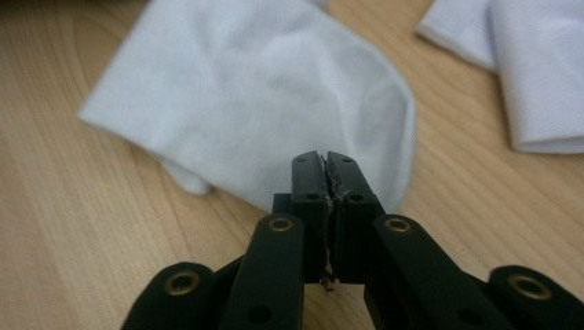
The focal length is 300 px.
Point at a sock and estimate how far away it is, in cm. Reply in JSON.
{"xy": [263, 90], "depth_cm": 11.9}
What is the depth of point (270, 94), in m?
0.12
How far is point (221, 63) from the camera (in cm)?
12.0
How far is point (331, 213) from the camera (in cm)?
8.5
